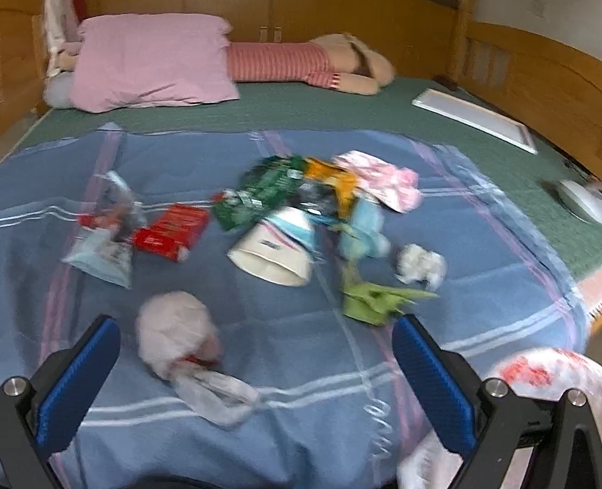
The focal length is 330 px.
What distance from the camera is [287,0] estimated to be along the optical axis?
1200 millimetres

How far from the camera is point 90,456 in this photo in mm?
190

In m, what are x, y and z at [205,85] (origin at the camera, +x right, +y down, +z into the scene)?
(-0.260, -0.448, 0.836)

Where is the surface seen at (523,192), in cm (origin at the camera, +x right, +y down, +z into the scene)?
(55.6, -11.5, 68.3)

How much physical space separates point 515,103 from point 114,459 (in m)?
1.798

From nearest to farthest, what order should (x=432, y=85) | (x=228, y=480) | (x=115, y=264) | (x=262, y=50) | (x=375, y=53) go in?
1. (x=228, y=480)
2. (x=115, y=264)
3. (x=262, y=50)
4. (x=375, y=53)
5. (x=432, y=85)

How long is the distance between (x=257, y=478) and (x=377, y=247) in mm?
300

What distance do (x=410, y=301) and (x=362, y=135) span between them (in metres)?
0.509

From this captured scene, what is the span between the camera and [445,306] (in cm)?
38.3

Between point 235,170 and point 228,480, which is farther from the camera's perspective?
point 235,170

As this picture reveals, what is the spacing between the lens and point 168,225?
1.309ft

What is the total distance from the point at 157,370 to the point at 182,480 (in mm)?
98

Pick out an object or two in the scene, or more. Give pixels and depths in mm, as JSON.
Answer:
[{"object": "white tissue", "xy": [420, 263], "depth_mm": 401}, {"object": "red box", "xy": [174, 233], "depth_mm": 387}, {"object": "paper cup", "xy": [274, 250], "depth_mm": 373}, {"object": "green wrapper", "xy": [263, 193], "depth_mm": 418}, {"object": "crumpled white bag", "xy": [176, 336], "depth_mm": 244}]

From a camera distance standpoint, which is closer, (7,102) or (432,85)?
(7,102)

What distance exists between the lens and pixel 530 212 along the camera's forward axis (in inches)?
24.15

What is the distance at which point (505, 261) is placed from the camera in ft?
1.536

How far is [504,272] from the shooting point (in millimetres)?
447

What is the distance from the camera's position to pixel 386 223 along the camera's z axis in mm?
502
